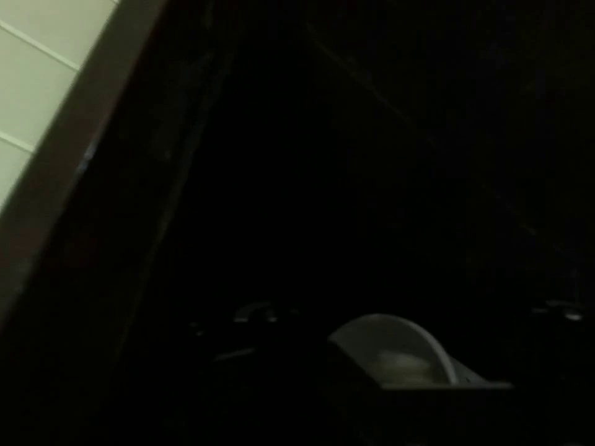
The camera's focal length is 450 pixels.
Question: Can you tell me which is farther away, the surface at [146, 144] or the surface at [20, 148]?
Answer: The surface at [20, 148] is farther.

Question: Depth check: which is nearer the camera, the surface at [89, 193] or the surface at [581, 246]?
Answer: It's the surface at [89, 193].

Question: Seen from the camera, which is farther off, the surface at [339, 22] or the surface at [512, 215]?
Answer: The surface at [512, 215], it's more distant.

